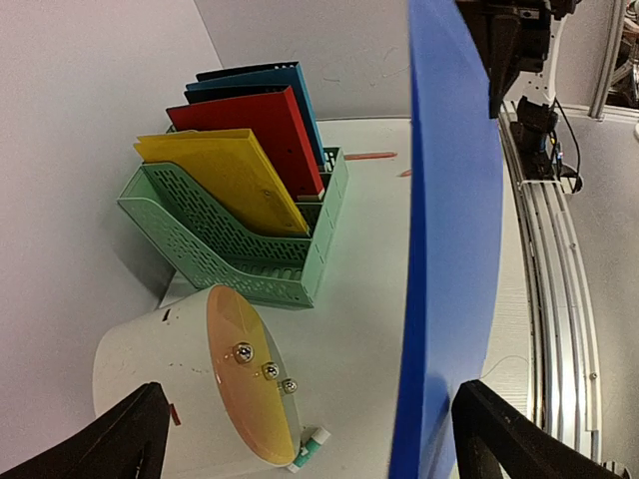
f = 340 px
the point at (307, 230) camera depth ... 0.571 meters
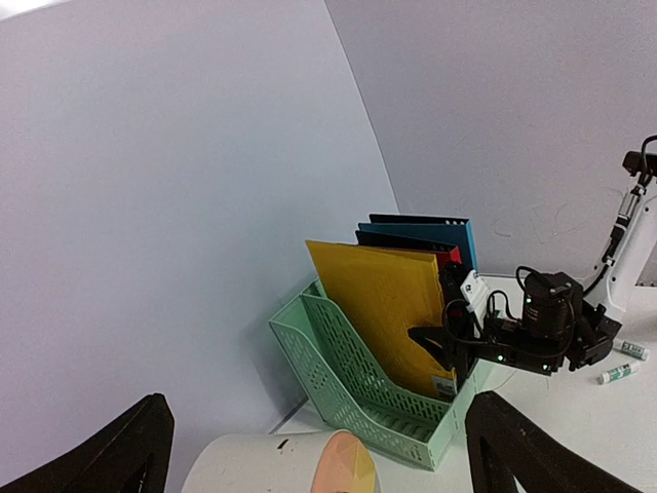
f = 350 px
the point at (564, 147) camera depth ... 0.623 meters
